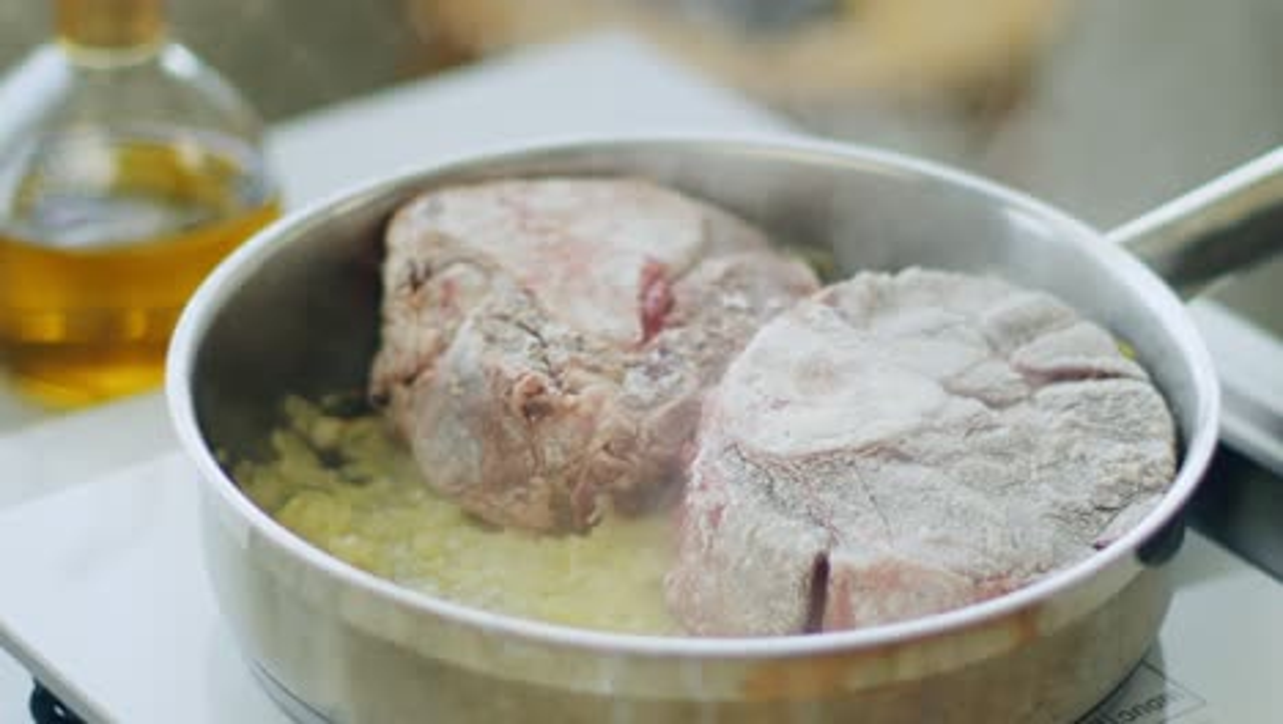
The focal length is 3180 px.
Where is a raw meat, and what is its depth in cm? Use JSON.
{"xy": [908, 456], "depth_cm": 70.5}
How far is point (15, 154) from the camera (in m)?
0.905
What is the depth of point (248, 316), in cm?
79.6
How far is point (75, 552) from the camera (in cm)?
77.6
